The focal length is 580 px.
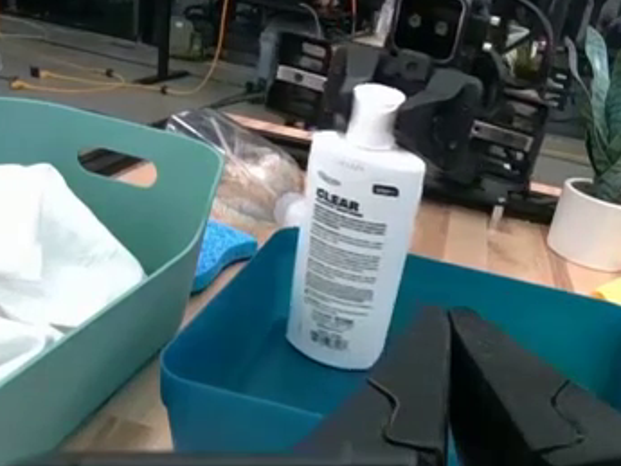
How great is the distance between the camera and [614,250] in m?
0.597

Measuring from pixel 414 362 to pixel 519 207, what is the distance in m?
0.689

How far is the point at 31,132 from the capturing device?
16.81 inches

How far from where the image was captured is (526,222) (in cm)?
70.9

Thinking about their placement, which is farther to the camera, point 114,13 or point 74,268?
point 114,13

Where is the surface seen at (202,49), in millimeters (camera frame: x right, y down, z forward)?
(-726, -1265, 4165)

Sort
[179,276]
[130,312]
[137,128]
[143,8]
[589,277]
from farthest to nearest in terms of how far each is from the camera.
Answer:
1. [143,8]
2. [589,277]
3. [137,128]
4. [179,276]
5. [130,312]

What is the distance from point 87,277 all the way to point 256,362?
0.113m

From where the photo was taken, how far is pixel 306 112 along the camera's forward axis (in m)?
0.406

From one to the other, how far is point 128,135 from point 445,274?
23.5cm

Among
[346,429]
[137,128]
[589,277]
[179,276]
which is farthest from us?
[589,277]

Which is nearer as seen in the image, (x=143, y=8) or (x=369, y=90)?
(x=369, y=90)

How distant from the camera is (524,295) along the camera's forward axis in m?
0.391

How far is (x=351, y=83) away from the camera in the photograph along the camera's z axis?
34.9 centimetres

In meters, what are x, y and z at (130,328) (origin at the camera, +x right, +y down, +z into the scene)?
(-0.092, 0.050, 0.322)

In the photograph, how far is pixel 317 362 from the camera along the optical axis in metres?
0.390

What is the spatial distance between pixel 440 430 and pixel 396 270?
0.290m

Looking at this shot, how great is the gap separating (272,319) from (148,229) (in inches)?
4.10

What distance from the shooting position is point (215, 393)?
0.259 meters

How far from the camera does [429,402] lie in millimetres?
66

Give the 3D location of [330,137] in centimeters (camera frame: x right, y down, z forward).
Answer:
(1.2, -5.3, 32.9)

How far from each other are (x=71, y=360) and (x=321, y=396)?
14.6cm
